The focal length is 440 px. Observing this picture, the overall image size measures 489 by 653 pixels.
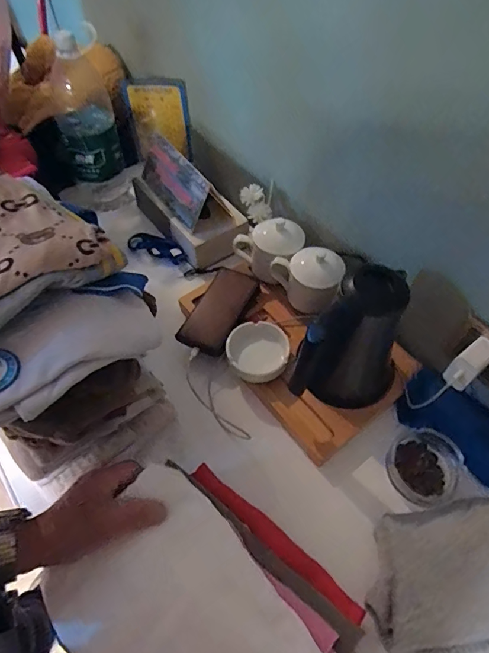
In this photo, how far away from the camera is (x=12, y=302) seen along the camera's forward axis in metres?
0.442

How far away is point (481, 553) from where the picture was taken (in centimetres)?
51.5

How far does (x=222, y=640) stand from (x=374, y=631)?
7.87 inches

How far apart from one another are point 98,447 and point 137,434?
2.30 inches

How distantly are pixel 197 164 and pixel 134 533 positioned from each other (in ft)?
2.817

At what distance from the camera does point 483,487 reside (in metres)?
0.606

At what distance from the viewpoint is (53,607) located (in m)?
0.437

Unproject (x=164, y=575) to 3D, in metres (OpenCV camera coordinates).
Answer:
(-0.084, 0.263, 0.464)

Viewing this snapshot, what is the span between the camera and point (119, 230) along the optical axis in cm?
91.8

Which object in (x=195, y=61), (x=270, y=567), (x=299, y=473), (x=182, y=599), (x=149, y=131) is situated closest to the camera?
(x=182, y=599)

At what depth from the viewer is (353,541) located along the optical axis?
60.2 centimetres

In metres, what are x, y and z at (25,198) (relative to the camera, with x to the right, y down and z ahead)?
(-0.263, -0.153, 0.526)

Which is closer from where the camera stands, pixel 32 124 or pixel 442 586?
pixel 442 586

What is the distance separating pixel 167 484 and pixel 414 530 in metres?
0.311

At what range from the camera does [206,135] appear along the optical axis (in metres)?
1.026

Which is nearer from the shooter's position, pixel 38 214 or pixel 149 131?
pixel 38 214

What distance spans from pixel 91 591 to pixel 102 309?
0.967 ft

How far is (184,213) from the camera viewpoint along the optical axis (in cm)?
83.3

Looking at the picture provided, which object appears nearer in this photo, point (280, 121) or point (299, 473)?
point (299, 473)

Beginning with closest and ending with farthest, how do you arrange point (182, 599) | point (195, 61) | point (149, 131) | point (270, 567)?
1. point (182, 599)
2. point (270, 567)
3. point (195, 61)
4. point (149, 131)

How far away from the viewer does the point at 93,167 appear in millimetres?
896

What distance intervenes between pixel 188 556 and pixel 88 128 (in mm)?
780

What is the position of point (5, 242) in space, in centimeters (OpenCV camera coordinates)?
(-25.0, -8.8, 45.9)
